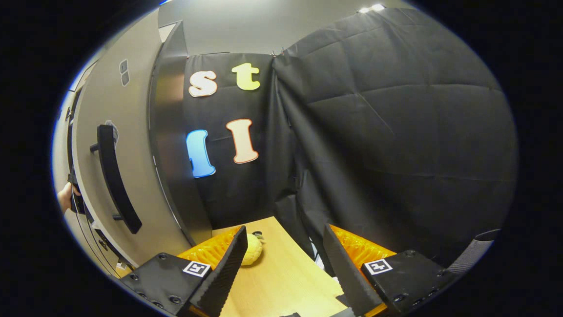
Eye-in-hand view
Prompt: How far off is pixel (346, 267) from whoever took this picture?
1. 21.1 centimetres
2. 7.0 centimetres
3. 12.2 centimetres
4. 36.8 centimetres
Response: 2.

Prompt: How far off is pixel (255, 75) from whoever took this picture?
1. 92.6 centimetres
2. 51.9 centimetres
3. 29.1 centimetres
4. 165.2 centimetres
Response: 1.

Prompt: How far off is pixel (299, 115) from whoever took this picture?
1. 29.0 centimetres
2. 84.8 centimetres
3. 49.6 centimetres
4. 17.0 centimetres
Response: 2.

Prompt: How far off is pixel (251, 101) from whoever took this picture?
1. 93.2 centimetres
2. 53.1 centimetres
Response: 1.

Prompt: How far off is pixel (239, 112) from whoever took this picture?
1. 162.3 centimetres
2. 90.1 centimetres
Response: 2.

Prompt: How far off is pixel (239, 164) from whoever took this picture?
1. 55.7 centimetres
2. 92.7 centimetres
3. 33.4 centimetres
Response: 2.

